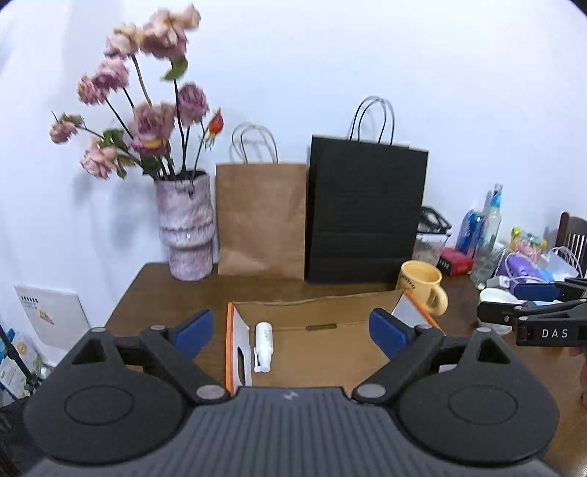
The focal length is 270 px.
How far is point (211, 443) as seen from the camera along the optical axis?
4.1 cm

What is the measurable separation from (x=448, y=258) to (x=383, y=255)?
0.244 metres

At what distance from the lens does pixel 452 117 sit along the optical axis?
1.947 ft

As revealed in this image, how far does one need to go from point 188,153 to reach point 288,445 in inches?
25.78

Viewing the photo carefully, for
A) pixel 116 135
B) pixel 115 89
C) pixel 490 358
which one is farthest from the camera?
pixel 116 135

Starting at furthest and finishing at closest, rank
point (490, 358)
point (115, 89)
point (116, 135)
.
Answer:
point (116, 135), point (115, 89), point (490, 358)

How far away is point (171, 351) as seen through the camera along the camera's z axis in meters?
0.078

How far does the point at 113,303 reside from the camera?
763 mm

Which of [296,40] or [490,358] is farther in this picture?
[296,40]

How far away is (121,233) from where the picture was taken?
0.666 meters

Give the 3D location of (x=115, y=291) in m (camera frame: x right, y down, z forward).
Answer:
(-0.569, 0.150, 0.742)

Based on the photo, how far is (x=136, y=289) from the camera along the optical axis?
1.847ft

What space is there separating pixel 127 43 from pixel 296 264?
0.586 m

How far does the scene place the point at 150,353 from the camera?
0.249 ft

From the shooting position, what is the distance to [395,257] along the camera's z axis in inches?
24.64

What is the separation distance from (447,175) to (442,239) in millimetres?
197

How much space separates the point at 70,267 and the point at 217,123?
0.749m

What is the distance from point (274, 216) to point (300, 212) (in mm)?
58

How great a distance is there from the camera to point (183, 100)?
0.379m

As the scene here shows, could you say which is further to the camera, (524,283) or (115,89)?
(524,283)

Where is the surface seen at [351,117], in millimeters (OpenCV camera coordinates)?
(141, -300, 591)

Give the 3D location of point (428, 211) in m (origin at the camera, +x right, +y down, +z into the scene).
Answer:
(0.369, -0.089, 0.671)
